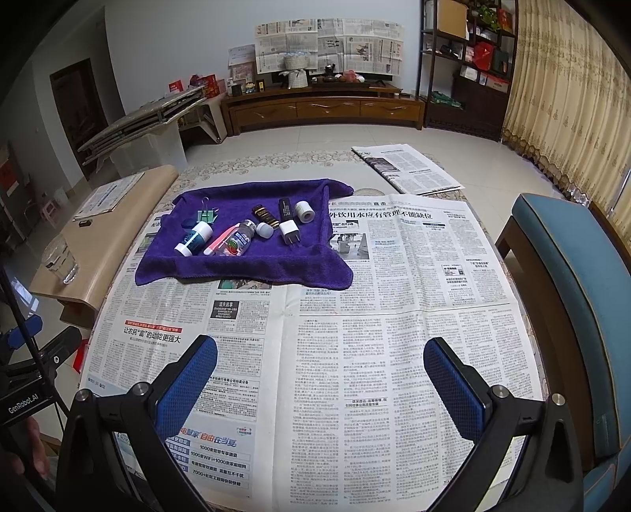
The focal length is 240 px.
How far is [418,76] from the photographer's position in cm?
173.1

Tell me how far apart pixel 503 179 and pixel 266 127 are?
209.2 cm

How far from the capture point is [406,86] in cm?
183.7

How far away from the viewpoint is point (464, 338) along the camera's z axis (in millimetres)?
285

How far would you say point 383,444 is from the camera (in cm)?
21.3

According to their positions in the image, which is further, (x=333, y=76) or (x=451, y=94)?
(x=451, y=94)

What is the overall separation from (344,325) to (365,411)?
0.116 meters

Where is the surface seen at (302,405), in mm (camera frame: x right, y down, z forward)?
(-20, 157, 250)

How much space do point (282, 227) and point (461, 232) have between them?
0.339 meters

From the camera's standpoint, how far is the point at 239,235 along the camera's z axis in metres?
0.379

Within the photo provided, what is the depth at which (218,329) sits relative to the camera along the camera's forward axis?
31.4cm

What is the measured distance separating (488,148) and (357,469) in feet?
8.769

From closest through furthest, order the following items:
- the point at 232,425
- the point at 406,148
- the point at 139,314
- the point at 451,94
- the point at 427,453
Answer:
the point at 427,453, the point at 232,425, the point at 139,314, the point at 406,148, the point at 451,94

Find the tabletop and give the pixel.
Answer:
(532, 343)

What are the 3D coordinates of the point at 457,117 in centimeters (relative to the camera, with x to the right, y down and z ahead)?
(138.2, -152.9, 180.8)

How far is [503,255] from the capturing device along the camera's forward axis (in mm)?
867

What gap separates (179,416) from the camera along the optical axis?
6.8cm

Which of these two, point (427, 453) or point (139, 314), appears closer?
point (427, 453)
